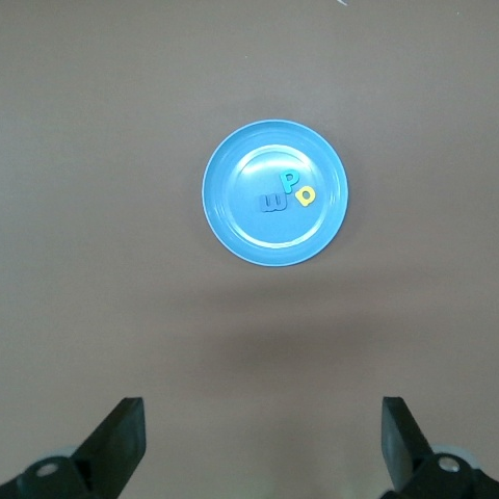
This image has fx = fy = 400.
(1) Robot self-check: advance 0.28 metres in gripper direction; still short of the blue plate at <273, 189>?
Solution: Yes.
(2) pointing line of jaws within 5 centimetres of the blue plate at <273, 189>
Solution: No.
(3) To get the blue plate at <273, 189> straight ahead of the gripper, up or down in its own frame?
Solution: Up.
